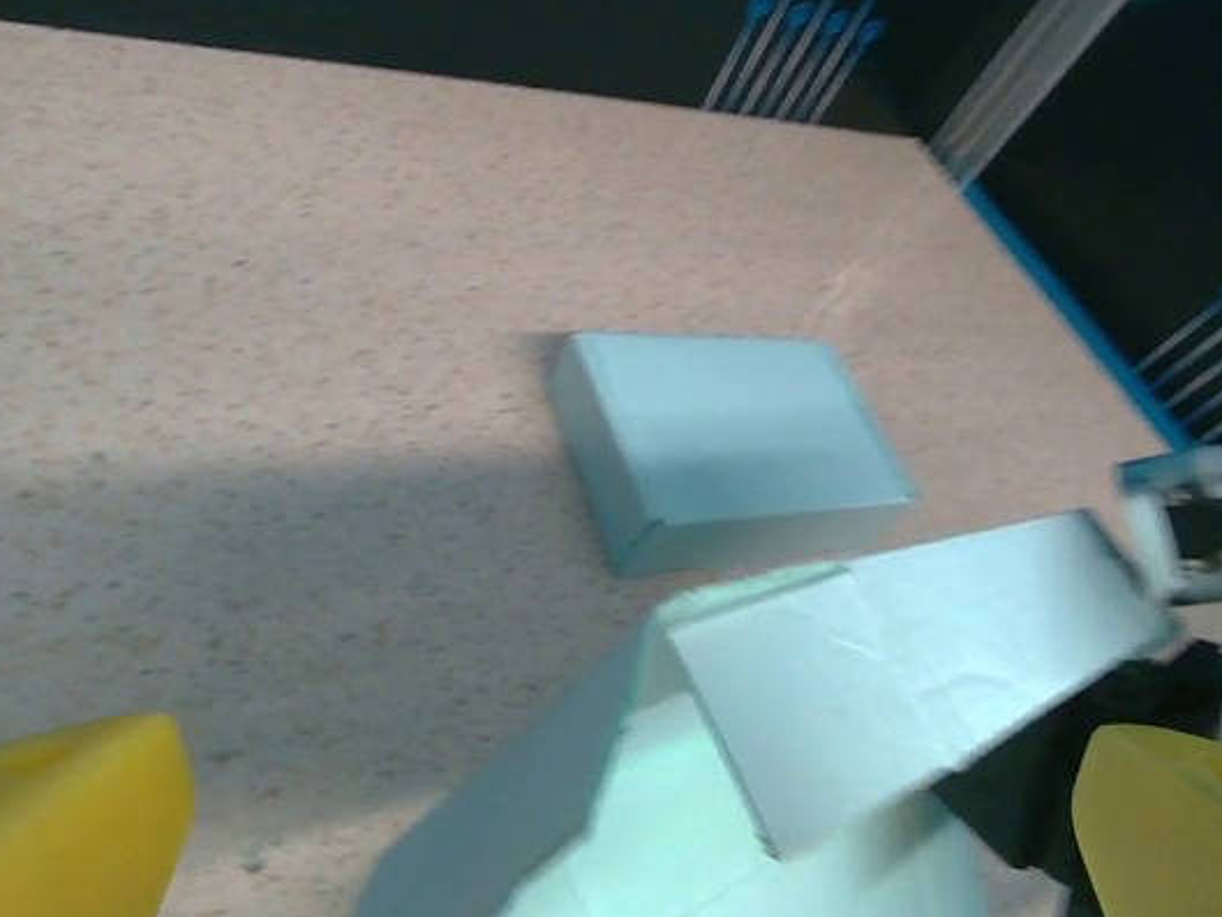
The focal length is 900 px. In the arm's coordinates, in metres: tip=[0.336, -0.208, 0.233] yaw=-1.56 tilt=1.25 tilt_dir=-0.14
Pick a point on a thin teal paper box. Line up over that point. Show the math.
Thin teal paper box: pixel (724, 451)
Spot straight below the gripper: below the picture
Gap right in the picture ~ 0.121 m
Gap up in the picture ~ 0.227 m
Picture right, in the arm's axes = (cos(yaw), sin(yaw)) = (cos(-1.56), sin(-1.56)) = (0.011, -1.000)
Picture up, in the arm's axes = (-sin(yaw), cos(yaw)) = (1.000, 0.011)
Move = gap right * picture right + gap up * picture up = 0.121 * (0.011, -1.000) + 0.227 * (1.000, 0.011) = (0.228, -0.119) m
New position = tip + move = (0.336, -0.208) + (0.228, -0.119) = (0.564, -0.327) m
Length of the move = sqrt(0.228**2 + (-0.119)**2) = 0.257 m
Lined up to begin with (within 0.02 m)? 0.257 >= 0.02, so no
